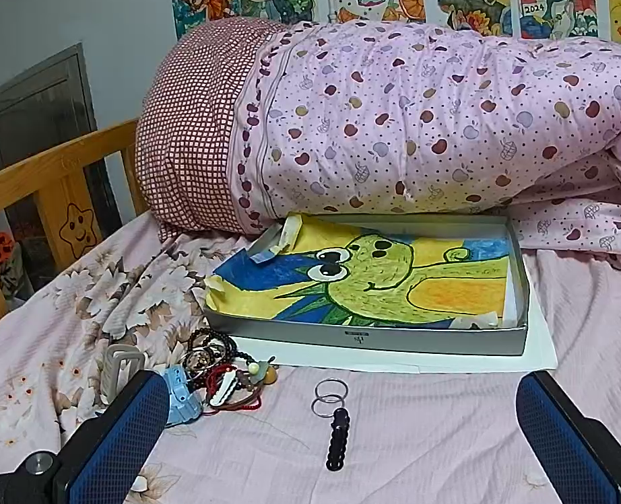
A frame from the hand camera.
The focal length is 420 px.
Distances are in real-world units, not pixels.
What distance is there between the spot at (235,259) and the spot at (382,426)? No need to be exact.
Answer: They're about 30 centimetres apart.
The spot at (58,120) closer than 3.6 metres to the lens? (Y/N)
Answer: Y
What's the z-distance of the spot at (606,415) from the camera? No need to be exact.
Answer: I'd estimate 25 centimetres.
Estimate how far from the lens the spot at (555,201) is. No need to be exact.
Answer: Roughly 49 centimetres from the viewpoint.
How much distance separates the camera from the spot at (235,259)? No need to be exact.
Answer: 53 centimetres or so.
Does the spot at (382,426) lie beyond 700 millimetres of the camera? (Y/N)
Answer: N
